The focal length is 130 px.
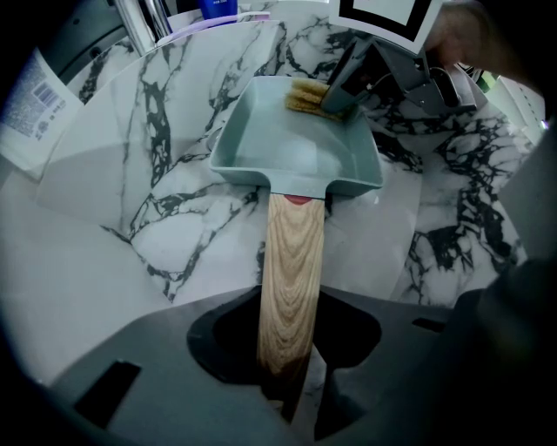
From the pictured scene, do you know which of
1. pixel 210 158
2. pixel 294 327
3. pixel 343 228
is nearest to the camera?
pixel 294 327

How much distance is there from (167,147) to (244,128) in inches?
4.08

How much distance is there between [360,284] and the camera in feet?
0.364

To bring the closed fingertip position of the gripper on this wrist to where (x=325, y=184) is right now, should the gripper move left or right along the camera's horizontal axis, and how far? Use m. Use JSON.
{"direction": "right", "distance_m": 0.031}

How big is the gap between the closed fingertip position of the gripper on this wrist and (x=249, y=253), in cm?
4.4

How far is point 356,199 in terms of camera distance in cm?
13.3

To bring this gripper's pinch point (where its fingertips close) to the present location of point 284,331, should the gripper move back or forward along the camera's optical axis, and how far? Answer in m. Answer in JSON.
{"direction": "back", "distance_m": 0.037}

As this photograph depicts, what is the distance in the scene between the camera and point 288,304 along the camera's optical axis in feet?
0.261

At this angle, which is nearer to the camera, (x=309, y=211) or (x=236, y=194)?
(x=309, y=211)

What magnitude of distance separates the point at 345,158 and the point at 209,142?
0.603 ft

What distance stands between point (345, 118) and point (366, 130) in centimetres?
6.2

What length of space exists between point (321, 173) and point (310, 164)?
0.017 metres

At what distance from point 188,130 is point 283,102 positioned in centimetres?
15.1

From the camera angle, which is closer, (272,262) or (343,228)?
(272,262)

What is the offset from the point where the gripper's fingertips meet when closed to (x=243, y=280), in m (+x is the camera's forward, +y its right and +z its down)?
(0.003, -0.041, 0.001)

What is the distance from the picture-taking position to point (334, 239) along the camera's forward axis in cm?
12.2

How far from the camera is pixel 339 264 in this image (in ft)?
0.381

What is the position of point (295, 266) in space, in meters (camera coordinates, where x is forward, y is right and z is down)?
(0.089, 0.011, 0.031)

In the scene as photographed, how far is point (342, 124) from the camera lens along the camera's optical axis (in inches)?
6.34

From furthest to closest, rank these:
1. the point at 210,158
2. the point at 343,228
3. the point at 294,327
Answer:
the point at 343,228 > the point at 210,158 > the point at 294,327

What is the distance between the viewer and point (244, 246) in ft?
0.398

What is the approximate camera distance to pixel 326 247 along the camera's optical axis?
0.393 ft

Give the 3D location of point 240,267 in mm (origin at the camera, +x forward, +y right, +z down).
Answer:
(116, -36, 43)

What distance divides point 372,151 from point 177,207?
223 mm

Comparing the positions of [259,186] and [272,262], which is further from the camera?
[259,186]

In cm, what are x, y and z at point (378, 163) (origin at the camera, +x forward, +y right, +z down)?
(10.3, 9.5, -5.6)

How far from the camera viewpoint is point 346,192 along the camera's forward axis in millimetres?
121
